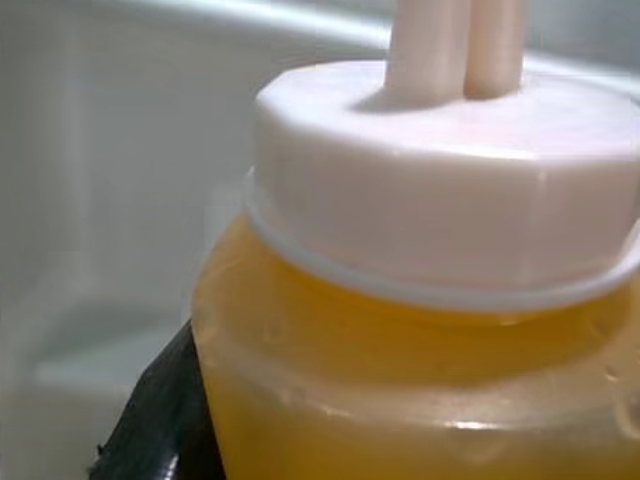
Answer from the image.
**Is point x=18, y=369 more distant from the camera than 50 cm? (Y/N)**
N

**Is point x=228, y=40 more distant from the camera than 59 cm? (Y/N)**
N

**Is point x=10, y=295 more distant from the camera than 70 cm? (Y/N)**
N

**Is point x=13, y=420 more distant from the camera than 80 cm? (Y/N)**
N

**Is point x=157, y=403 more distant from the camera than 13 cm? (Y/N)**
N

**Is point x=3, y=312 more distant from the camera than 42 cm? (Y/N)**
N

